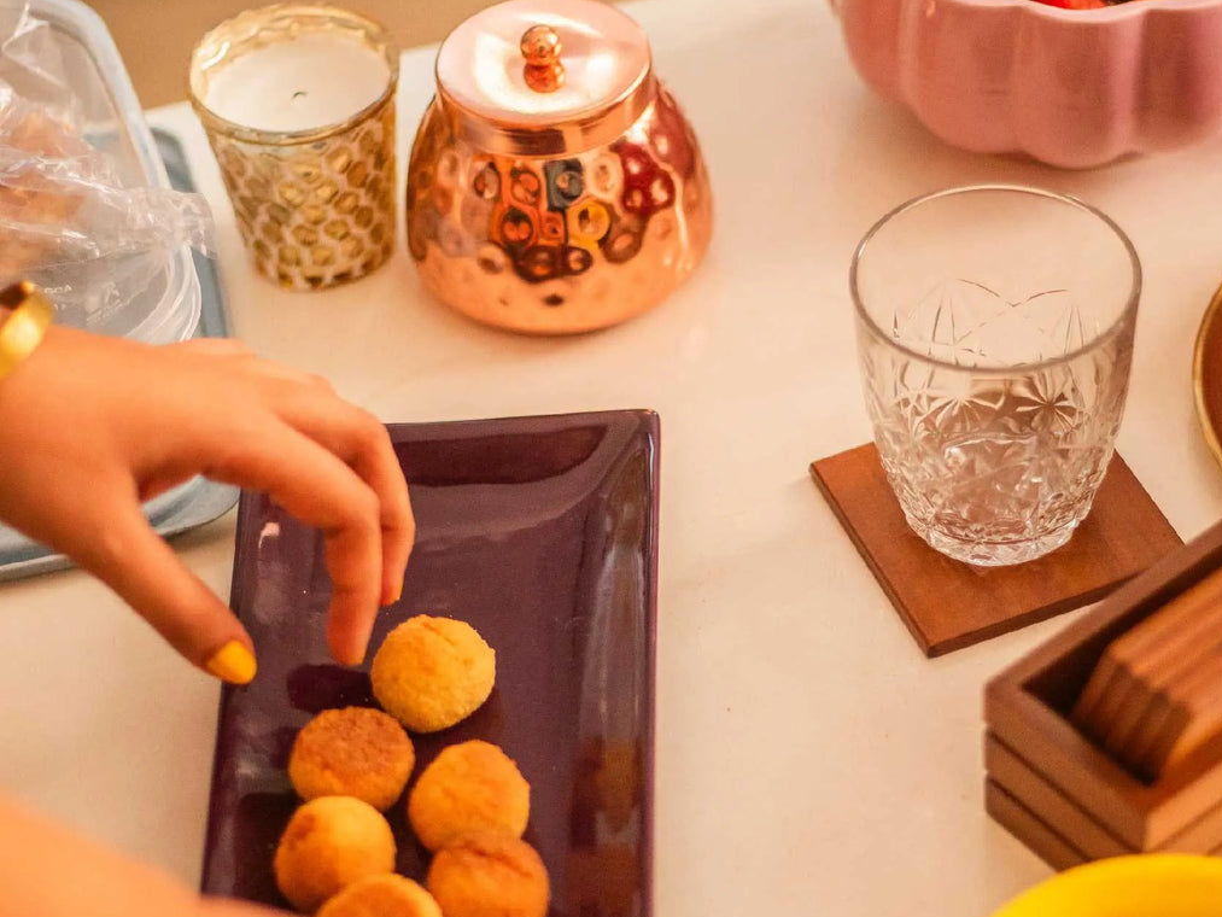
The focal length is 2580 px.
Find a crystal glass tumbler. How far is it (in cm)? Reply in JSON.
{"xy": [997, 364], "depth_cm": 86.8}
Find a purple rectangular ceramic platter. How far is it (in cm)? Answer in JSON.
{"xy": [588, 823], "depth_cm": 76.3}
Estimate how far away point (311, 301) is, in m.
0.968
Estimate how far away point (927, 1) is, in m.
0.906
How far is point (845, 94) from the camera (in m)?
1.029
